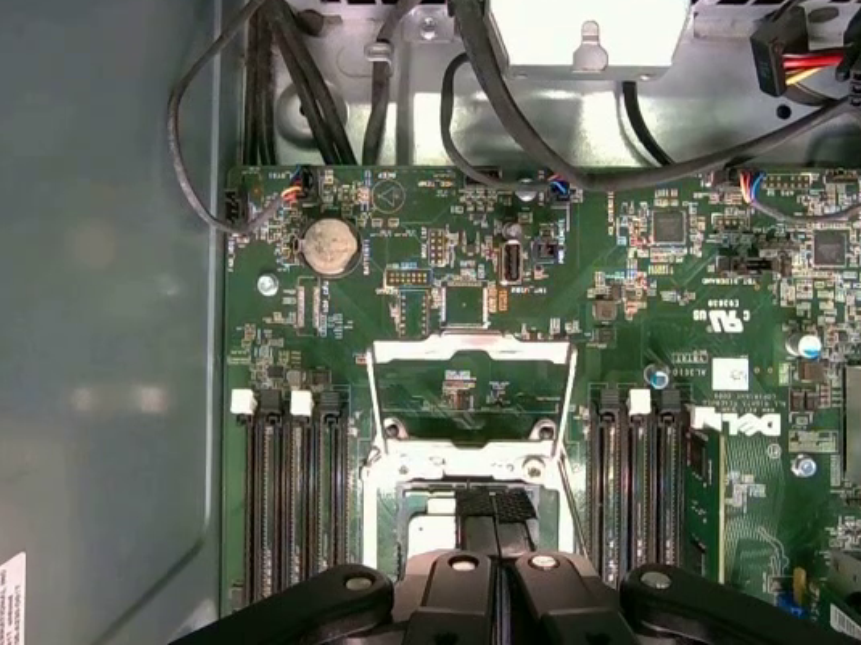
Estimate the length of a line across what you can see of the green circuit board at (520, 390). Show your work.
True size ~ 22.4 cm
Edge pixels: (227, 387), (843, 395)
Size in pixels = sqrt((843 - 227)**2 + (395 - 387)**2) = 616 px
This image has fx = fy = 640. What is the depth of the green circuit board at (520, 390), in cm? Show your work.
Depth = focal length * true size / size in pixels = 640 * 22.4 / 616 = 23.3 cm
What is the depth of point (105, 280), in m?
0.164
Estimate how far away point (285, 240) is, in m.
0.235
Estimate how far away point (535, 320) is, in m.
0.231
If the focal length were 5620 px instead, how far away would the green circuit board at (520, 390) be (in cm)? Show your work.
Depth = focal length * true size / size in pixels = 5620 * 22.4 / 616 = 204.4 cm
